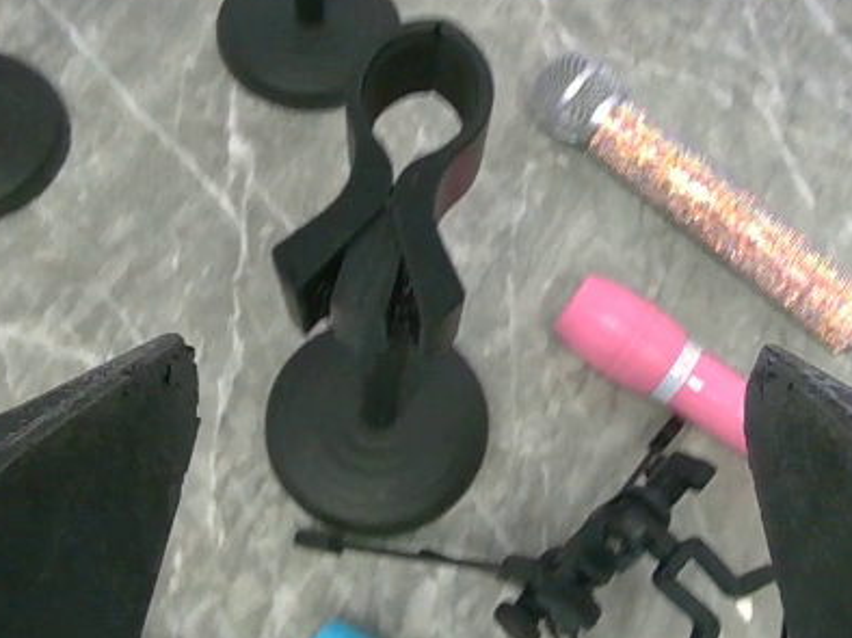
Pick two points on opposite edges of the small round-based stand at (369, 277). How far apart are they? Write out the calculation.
Physical size ≈ 4.7 cm
Edges: (279, 276), (457, 278)
Size in the image = √((457 - 279)² + (278 - 276)²) = 178 px
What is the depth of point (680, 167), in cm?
52.3
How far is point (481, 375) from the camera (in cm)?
49.0
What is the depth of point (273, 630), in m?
0.422
